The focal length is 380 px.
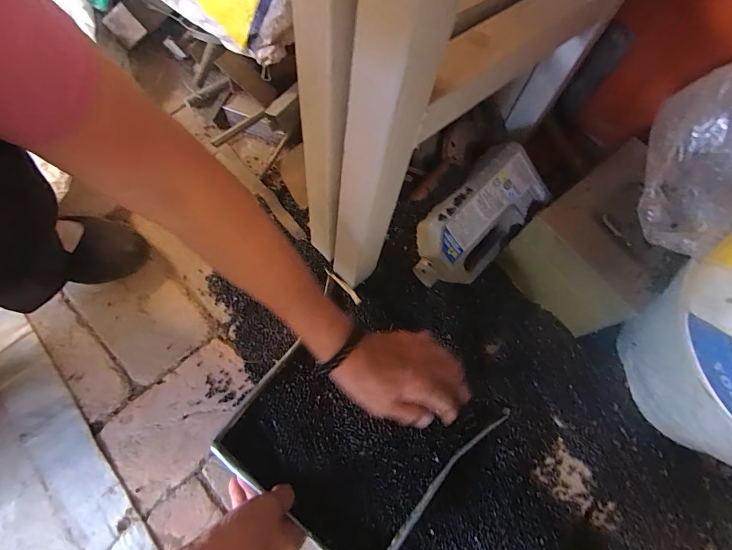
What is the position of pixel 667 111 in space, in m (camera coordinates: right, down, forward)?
(0.318, -0.173, 0.397)

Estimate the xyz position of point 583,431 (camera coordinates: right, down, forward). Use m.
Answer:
(0.263, 0.190, 0.457)

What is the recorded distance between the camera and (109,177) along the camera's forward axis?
0.255 meters

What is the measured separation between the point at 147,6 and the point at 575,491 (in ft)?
2.963

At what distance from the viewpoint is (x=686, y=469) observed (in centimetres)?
44.4

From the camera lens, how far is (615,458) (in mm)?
445

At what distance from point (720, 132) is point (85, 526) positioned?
75.9cm

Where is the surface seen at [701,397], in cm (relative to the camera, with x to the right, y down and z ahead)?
(31.3, 11.4, 35.2)

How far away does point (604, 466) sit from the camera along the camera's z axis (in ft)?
1.457

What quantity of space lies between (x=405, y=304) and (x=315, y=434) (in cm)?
19.1

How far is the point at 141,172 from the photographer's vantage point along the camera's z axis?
25.9cm

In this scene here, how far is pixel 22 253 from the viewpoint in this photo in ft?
1.502

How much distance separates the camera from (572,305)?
0.467 m

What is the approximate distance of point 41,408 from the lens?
0.439 metres

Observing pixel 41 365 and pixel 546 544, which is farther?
pixel 41 365

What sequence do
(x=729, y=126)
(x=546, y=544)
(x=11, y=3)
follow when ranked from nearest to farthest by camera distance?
(x=11, y=3), (x=729, y=126), (x=546, y=544)

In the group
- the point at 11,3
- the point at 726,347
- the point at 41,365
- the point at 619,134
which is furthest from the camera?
the point at 619,134

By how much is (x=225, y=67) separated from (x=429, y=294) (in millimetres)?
427

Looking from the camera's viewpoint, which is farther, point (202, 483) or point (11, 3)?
point (202, 483)

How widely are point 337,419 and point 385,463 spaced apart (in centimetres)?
7.0

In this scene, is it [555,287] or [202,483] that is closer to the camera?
[202,483]

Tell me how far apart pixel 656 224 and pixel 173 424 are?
1.895 feet

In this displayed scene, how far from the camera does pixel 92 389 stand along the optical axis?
17.87 inches
